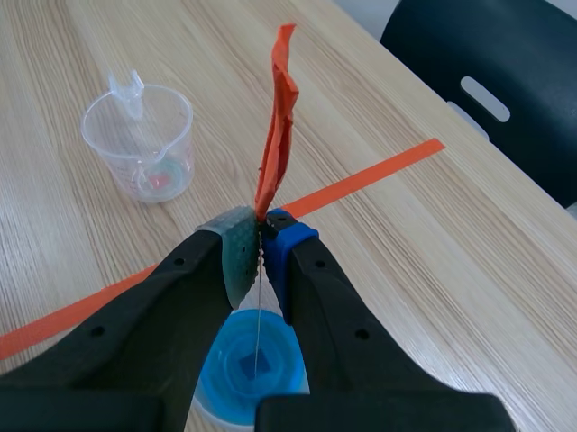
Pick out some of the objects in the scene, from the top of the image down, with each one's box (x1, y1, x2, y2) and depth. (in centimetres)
1. black plastic chair: [380, 0, 577, 207], 51.9 cm
2. clear plastic cup: [81, 71, 194, 202], 35.9 cm
3. orange tape strip: [0, 140, 444, 360], 28.9 cm
4. blue cup: [193, 310, 308, 430], 26.7 cm

